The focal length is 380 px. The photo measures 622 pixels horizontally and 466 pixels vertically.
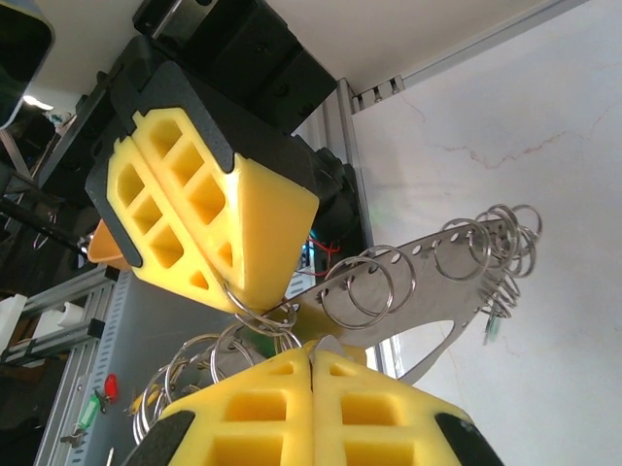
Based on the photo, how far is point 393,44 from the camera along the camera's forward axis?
0.626m

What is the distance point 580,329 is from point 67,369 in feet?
2.452

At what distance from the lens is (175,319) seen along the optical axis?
57.5 cm

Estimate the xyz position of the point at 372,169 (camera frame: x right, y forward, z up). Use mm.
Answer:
(88, 529, 88)

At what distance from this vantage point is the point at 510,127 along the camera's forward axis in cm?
44.9

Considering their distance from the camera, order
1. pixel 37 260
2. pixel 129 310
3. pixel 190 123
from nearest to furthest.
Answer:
1. pixel 190 123
2. pixel 129 310
3. pixel 37 260

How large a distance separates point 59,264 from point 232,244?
120.40 inches

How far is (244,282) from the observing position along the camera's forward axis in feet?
0.315

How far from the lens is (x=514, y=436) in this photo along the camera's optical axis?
0.301 meters

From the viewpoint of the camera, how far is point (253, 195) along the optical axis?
0.317 feet

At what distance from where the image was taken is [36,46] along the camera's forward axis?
0.106m

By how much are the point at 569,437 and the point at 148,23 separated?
370 millimetres

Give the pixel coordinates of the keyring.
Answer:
(389,280)

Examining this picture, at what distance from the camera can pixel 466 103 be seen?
503 millimetres

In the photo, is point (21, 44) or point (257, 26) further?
point (257, 26)

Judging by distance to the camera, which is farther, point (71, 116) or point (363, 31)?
point (363, 31)

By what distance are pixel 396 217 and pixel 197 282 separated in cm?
39.0

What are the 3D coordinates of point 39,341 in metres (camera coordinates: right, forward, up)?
(-0.503, 0.705, -0.202)
